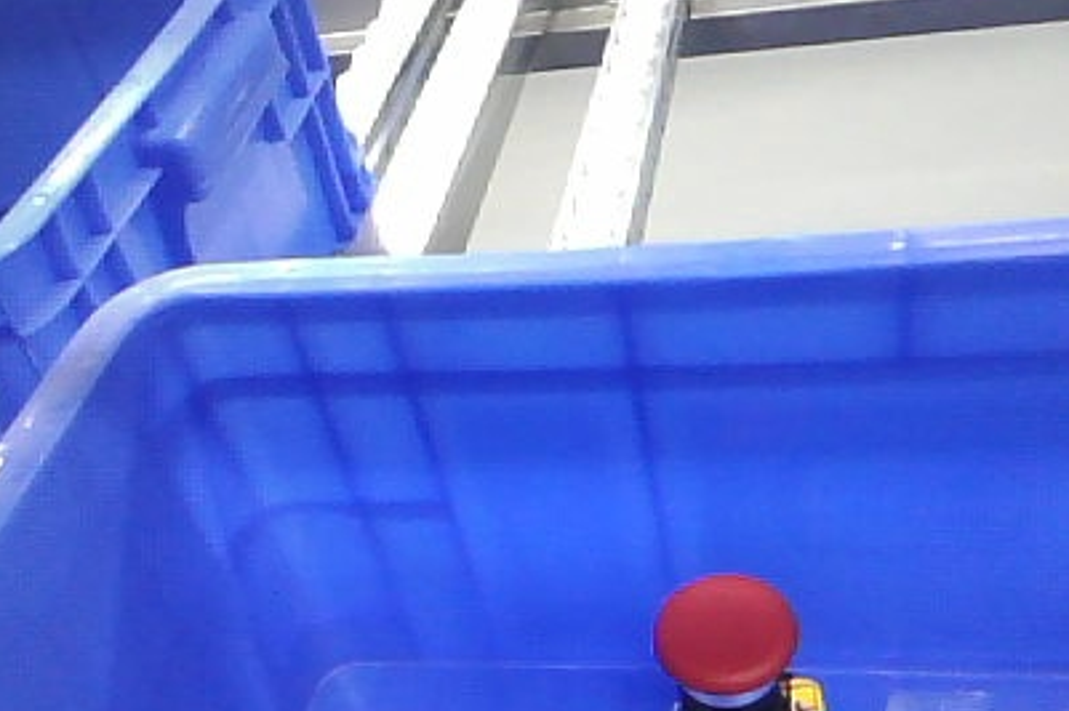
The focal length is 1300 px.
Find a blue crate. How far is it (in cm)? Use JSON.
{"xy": [329, 536], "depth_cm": 40.3}
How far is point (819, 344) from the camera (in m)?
0.321
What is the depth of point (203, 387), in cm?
36.4
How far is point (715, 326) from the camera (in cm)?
32.1
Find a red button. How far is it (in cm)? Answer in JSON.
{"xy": [726, 635], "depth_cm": 33.6}
